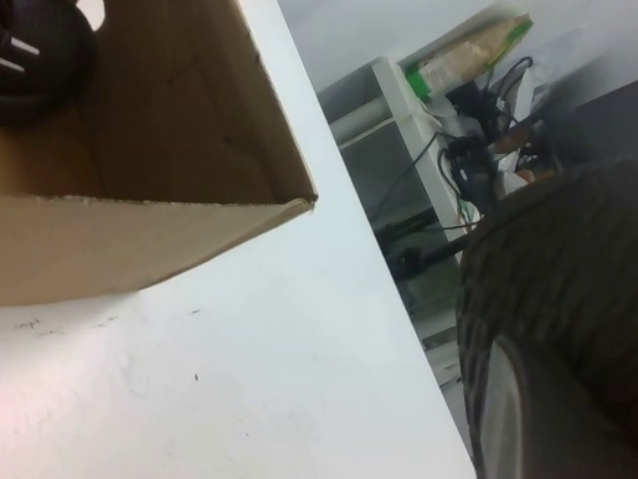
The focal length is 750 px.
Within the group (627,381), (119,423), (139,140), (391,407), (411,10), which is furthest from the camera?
(411,10)

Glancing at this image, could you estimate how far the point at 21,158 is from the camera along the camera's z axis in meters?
0.390

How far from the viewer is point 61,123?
0.426 m

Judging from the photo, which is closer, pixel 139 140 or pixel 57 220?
pixel 57 220

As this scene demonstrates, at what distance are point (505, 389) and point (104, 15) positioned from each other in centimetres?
38.1

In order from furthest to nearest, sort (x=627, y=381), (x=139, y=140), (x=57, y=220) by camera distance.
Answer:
(x=139, y=140) → (x=57, y=220) → (x=627, y=381)

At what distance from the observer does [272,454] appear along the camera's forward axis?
0.483 meters

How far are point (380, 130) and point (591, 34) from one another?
54.1 centimetres

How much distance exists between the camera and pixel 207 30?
1.285 feet

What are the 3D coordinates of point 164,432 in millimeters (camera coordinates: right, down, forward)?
(-83, 104, 406)

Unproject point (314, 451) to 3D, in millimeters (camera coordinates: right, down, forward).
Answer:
(-3, 149, 529)

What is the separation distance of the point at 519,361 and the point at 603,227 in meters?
0.035

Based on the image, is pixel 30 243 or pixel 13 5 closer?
pixel 30 243

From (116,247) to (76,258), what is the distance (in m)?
0.016

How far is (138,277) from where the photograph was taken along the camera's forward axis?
38.7cm

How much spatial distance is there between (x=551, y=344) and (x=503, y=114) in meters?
1.477

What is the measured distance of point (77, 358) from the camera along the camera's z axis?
0.375m

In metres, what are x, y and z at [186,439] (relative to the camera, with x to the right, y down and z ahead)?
(-0.074, 0.112, 0.419)

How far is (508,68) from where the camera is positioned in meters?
1.549

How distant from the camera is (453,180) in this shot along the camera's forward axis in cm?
127.8

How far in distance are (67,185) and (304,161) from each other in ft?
0.436

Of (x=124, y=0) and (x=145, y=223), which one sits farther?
(x=124, y=0)

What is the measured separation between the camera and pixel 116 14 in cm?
41.6
